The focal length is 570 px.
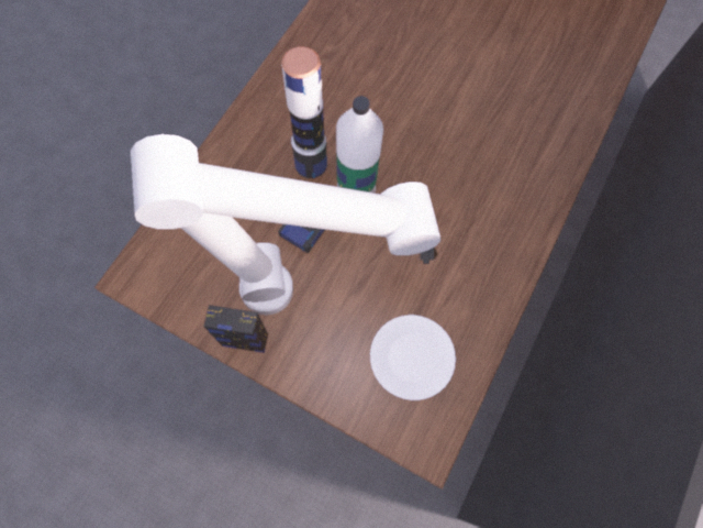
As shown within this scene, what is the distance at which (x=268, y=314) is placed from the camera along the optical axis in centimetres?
117.7

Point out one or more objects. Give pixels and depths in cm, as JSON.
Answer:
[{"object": "bottle", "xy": [358, 146], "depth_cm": 105.7}, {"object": "can", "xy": [302, 81], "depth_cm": 97.9}, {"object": "plate", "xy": [412, 358], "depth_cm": 115.7}, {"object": "box", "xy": [236, 328], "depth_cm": 100.4}]

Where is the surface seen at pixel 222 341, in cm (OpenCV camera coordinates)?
(-25.1, 15.1, 111.0)

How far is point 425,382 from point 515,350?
799 mm

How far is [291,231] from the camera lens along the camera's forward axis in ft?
4.002

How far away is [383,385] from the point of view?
112.4 cm

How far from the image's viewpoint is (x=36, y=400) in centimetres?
175.5

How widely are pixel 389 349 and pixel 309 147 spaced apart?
0.445m

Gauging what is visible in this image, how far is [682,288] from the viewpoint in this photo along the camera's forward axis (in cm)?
94.6

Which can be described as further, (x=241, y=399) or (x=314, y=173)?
(x=241, y=399)

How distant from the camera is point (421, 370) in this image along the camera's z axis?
114.9 cm

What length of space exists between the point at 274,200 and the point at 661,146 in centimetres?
124.0

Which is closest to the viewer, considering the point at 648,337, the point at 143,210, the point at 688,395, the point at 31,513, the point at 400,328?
the point at 143,210

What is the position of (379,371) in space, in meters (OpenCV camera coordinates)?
(0.056, 0.213, 1.136)

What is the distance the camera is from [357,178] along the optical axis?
1168mm

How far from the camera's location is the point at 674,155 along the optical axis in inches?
54.37

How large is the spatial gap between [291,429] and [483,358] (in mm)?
796

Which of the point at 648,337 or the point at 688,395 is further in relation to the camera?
the point at 648,337
